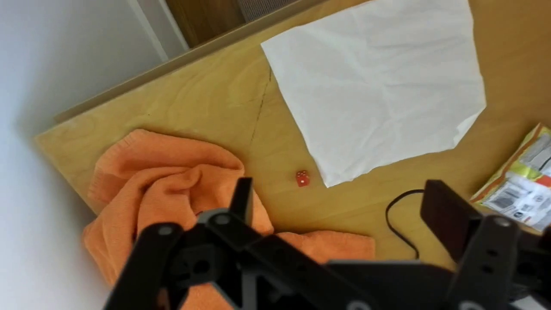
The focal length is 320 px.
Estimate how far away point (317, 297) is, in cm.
7.2
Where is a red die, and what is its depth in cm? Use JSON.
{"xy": [303, 179], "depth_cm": 41.5}
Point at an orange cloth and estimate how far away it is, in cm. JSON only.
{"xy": [165, 178], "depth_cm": 40.1}
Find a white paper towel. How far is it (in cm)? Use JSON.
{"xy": [376, 69], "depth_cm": 34.6}
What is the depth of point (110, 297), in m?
0.080
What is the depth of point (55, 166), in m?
0.449
